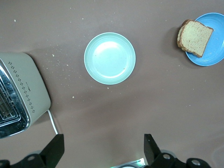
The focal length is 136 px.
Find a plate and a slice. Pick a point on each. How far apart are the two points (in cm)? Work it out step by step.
Plate: pixel (214, 49), depth: about 54.8 cm
Slice: pixel (195, 36), depth: about 49.9 cm
Gap in the image plane: about 11.3 cm
Depth gap = 54.8 - 49.9 = 4.9 cm
Straight-line distance = sqrt(gap in the image plane^2 + depth gap^2) = sqrt(11.3^2 + 4.9^2) = 12.3 cm
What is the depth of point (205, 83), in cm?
58.7
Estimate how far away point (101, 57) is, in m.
0.54
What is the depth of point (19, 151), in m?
0.61
